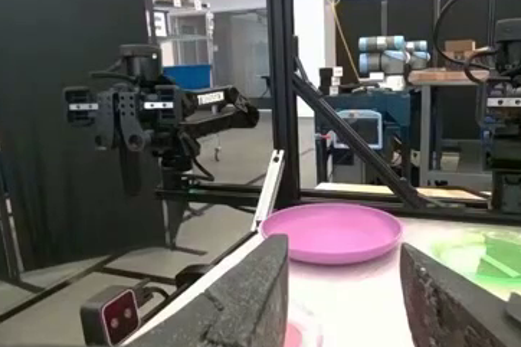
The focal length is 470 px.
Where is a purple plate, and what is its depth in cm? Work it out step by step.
Pixel: (340, 233)
Opposite edges: (262, 233), (400, 233)
Apparent span = 400 - 262 = 138 px
True span ~ 18.8 cm
Distance from the camera = focal length * true span / apparent span = 470 * 18.8 / 138 = 64.0 cm
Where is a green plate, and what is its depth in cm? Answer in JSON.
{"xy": [500, 257], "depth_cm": 57.5}
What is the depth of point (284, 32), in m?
0.727
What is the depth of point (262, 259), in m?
0.090
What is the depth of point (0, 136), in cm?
233.1
